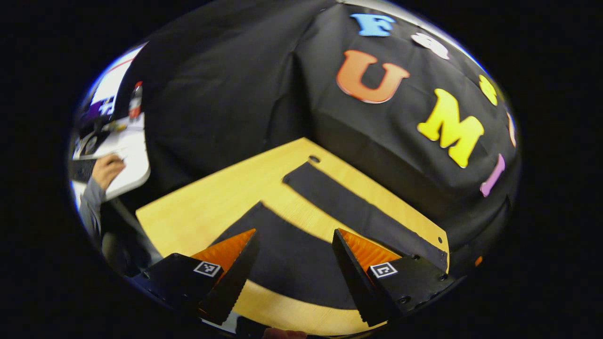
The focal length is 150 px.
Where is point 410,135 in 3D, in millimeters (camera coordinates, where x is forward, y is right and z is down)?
(517, 484, -191)

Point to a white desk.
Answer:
(134,157)

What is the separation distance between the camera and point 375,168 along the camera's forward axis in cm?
67.1

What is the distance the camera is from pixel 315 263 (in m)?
0.230

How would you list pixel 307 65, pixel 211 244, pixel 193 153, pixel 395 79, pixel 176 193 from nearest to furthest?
pixel 211 244 → pixel 176 193 → pixel 395 79 → pixel 307 65 → pixel 193 153

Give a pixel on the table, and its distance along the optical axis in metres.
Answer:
(198, 206), 0.230 metres

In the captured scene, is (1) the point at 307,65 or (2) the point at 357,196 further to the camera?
(1) the point at 307,65

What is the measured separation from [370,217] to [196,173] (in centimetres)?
93.0

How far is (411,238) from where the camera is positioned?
360mm

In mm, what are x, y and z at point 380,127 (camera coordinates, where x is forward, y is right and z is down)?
(575, 355, -233)

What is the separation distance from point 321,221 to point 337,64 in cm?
75.7

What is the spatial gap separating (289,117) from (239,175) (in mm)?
576

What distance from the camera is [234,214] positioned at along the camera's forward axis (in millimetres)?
255

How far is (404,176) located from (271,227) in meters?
0.667

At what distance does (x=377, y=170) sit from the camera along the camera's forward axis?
26.43 inches

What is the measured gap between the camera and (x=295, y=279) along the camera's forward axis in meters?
0.191

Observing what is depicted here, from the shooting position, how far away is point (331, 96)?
2.028 feet

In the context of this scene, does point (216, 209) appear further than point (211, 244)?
Yes

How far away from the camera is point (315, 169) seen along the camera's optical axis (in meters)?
0.497
